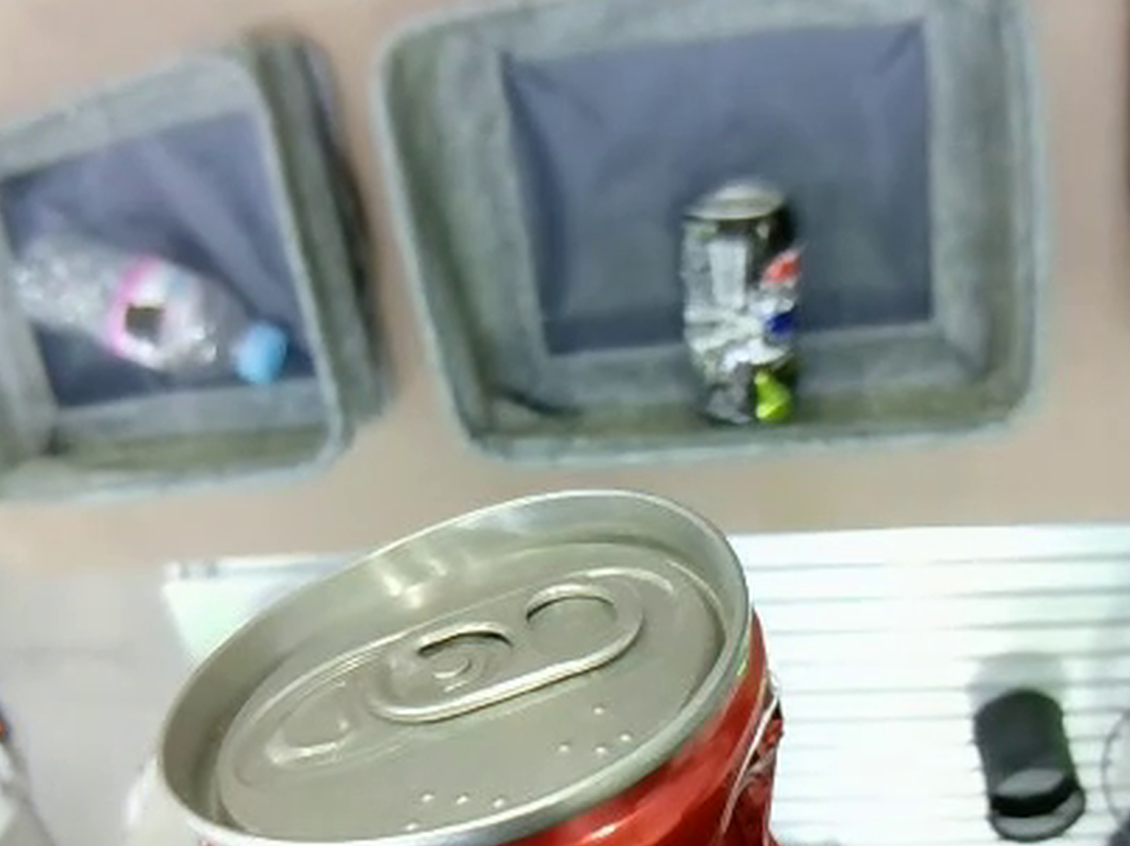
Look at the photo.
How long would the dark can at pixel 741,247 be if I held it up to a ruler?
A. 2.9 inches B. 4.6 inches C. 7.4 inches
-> B
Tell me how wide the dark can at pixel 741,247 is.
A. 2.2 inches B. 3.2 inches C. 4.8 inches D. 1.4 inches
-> A
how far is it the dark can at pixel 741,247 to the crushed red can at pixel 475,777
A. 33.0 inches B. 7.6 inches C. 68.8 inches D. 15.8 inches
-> D
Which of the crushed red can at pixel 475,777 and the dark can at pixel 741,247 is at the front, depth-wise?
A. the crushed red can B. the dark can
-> A
